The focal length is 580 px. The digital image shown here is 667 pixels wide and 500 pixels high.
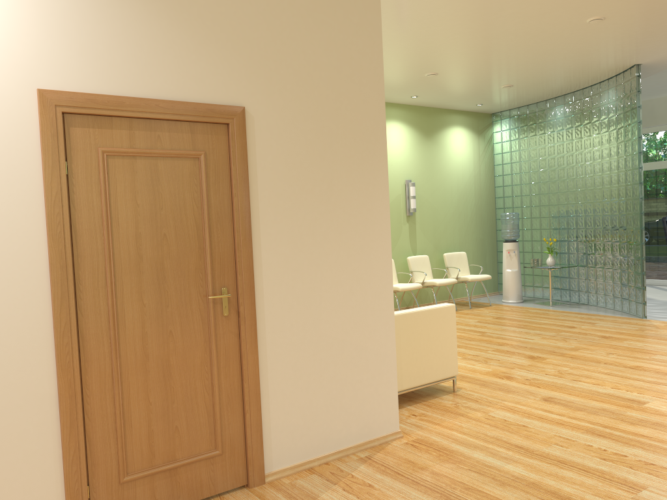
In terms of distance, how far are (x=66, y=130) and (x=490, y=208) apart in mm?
8982

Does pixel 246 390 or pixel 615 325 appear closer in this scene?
pixel 246 390

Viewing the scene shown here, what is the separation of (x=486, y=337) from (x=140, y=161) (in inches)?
204

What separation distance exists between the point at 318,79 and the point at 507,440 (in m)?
2.58

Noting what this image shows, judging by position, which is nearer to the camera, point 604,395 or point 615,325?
point 604,395

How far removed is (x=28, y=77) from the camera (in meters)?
2.58

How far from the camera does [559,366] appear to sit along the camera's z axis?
216 inches

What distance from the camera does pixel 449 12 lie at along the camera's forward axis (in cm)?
531

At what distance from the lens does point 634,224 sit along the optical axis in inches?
308

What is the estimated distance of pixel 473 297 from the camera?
10.4m

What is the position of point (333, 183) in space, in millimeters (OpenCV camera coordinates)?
(-2, -406, 3551)

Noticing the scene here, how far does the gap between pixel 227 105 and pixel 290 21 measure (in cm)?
68

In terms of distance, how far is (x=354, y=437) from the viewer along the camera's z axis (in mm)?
3664

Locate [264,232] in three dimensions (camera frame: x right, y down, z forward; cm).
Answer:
(-39, -10, 328)

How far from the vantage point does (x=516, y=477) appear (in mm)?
3202

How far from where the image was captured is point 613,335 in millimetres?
6740

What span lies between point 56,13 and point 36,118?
50 cm

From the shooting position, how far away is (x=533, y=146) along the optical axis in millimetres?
9923

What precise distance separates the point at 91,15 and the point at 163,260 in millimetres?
1216

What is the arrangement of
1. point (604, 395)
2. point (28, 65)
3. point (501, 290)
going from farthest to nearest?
point (501, 290) > point (604, 395) > point (28, 65)

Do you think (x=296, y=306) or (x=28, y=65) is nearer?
(x=28, y=65)

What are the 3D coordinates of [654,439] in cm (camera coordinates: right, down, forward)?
(202, 119, 363)

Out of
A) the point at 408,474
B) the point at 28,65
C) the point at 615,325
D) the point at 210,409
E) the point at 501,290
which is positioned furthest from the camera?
the point at 501,290
